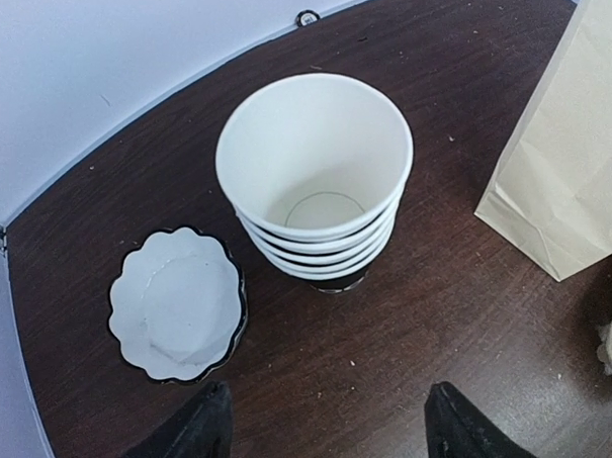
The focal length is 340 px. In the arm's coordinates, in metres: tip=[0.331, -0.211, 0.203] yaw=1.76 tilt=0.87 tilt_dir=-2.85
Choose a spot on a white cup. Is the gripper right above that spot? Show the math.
White cup: pixel (344, 162)
Where the gripper would land: (353, 384)
Error right in the picture ~ 0.001 m
Error up in the picture ~ 0.134 m
Picture right, in the arm's axes = (cos(yaw), sin(yaw)) = (cos(1.76), sin(1.76)) = (-0.188, 0.982)
Picture up, in the arm's axes = (-sin(yaw), cos(yaw)) = (-0.982, -0.188)
Move = error right * picture right + error up * picture up = 0.001 * (-0.188, 0.982) + 0.134 * (-0.982, -0.188) = (-0.132, -0.024) m
New position = tip + move = (0.331, -0.211) + (-0.132, -0.024) = (0.199, -0.235) m
Distance to move = sqrt((-0.132)**2 + (-0.024)**2) = 0.134 m
Lined up (within 0.02 m)? 0.134 >= 0.02, so no
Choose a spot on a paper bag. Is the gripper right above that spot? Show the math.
Paper bag: pixel (562, 194)
Where the gripper would land: (353, 384)
Error right in the picture ~ 0.157 m
Error up in the picture ~ 0.116 m
Picture right, in the arm's axes = (cos(yaw), sin(yaw)) = (cos(1.76), sin(1.76)) = (-0.188, 0.982)
Picture up, in the arm's axes = (-sin(yaw), cos(yaw)) = (-0.982, -0.188)
Move = error right * picture right + error up * picture up = 0.157 * (-0.188, 0.982) + 0.116 * (-0.982, -0.188) = (-0.143, 0.132) m
New position = tip + move = (0.331, -0.211) + (-0.143, 0.132) = (0.188, -0.079) m
Distance to move = sqrt((-0.143)**2 + 0.132**2) = 0.195 m
Lined up (within 0.02 m)? 0.195 >= 0.02, so no
